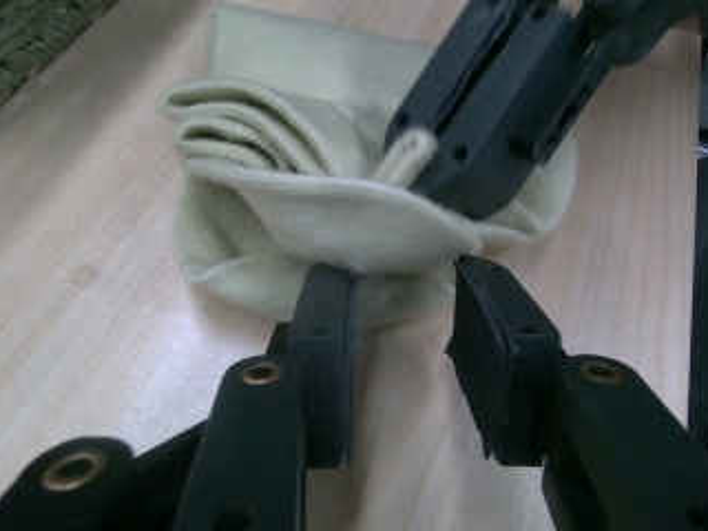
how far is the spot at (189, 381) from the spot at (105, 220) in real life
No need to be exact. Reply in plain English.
Estimated: 2 inches.
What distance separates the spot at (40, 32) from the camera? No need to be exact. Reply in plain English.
Looks like 5 inches.
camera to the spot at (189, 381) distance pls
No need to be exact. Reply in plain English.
4 inches from the camera.
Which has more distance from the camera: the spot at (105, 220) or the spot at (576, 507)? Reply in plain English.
The spot at (105, 220), by depth.
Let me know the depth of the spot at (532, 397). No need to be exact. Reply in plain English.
3 inches.
